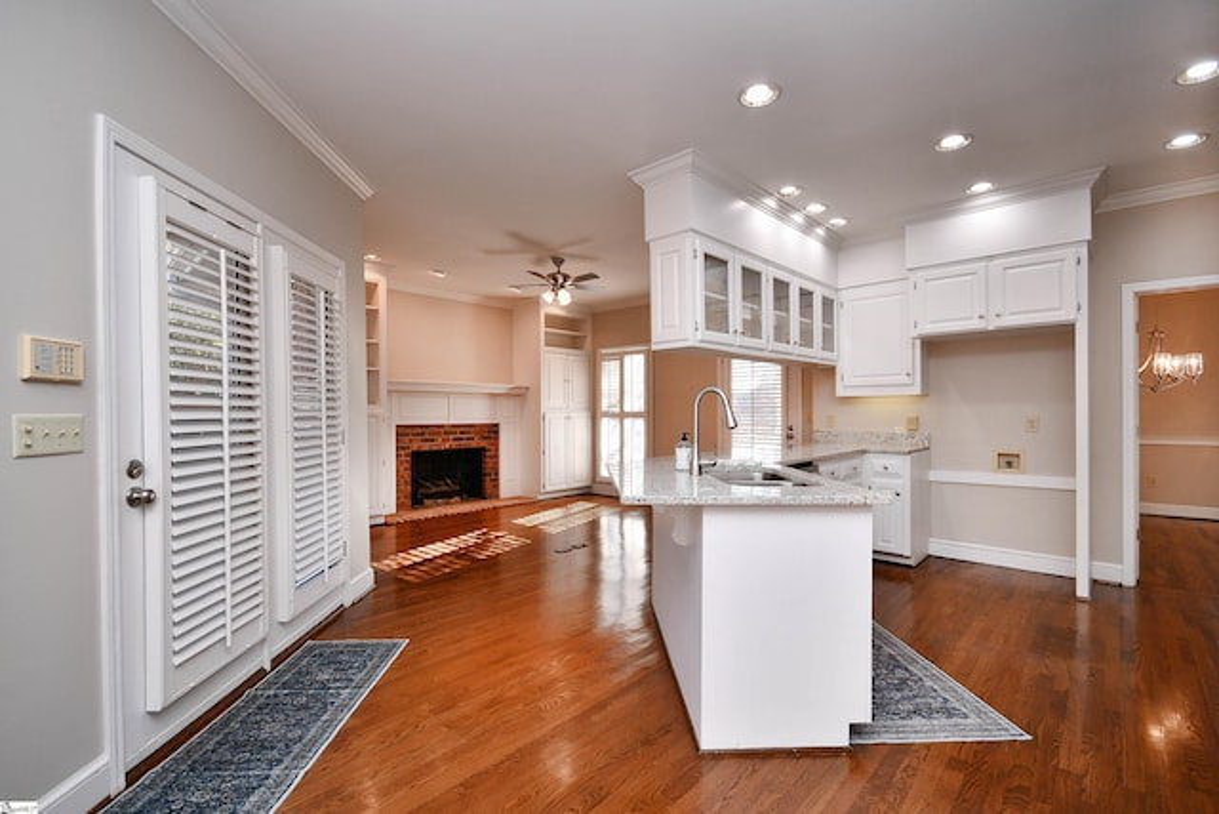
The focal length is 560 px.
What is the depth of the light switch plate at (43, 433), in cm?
152.7
